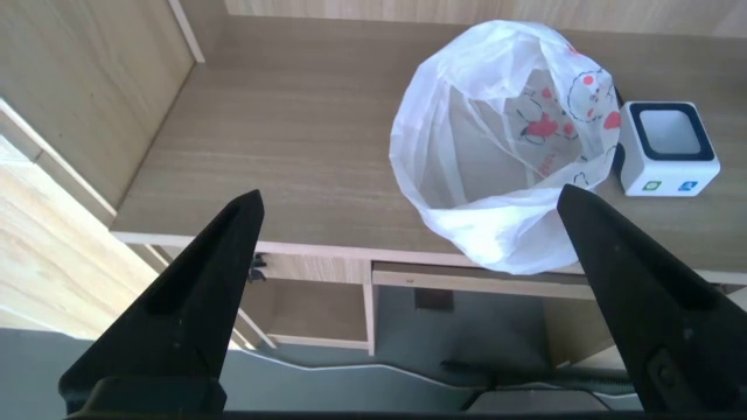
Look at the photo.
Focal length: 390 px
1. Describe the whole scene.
A wood-look desk holds an open white plastic bag with a printed design and a small white and dark device beside it. Two black gripper fingers reach in from the bottom of the view. Below the desk there is an open compartment, a grey floor and a pale cable.
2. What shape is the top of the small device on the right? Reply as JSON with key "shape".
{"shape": "rounded square"}
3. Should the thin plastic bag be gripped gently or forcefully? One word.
Gently
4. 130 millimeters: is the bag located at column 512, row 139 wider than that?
Yes
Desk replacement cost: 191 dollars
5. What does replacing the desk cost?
191 dollars
